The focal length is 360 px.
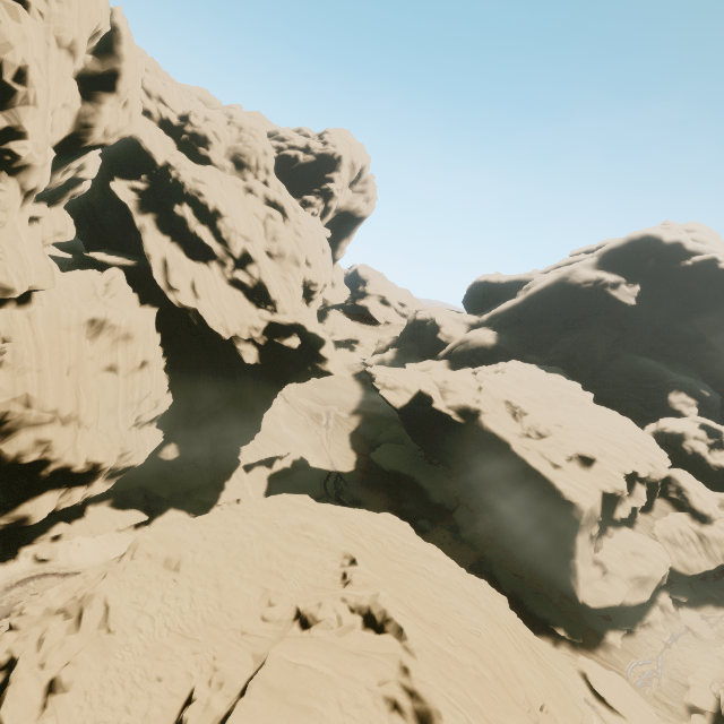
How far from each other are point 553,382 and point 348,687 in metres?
51.9

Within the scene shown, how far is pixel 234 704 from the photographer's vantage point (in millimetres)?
13094

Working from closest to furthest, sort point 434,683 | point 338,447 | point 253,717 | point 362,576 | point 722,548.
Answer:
point 253,717
point 434,683
point 362,576
point 722,548
point 338,447

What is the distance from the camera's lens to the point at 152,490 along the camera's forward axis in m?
35.8

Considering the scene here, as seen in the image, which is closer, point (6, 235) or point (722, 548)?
point (6, 235)

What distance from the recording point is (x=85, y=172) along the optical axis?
32906mm

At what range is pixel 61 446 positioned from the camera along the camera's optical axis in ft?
76.5

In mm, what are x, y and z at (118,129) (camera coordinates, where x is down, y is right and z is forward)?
(-17971, -18846, 27984)

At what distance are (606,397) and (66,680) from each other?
68535 mm

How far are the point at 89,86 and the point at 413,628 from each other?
39257 millimetres

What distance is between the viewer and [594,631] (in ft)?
102

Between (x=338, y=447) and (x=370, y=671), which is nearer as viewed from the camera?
(x=370, y=671)

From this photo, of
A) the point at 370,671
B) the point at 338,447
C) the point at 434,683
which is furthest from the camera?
the point at 338,447

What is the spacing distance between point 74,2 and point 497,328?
7128 centimetres

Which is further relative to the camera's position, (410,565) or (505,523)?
(505,523)

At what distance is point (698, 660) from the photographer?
99.7 ft

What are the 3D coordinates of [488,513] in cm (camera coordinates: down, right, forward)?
(1680, 1404, 4028)

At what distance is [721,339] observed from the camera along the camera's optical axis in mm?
61062

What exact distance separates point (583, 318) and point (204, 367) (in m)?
64.5

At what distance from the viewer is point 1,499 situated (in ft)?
73.9

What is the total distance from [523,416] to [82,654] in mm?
42939

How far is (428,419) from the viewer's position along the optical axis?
4716 centimetres

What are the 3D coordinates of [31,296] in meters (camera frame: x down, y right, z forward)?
(-4.08, -20.75, 22.70)
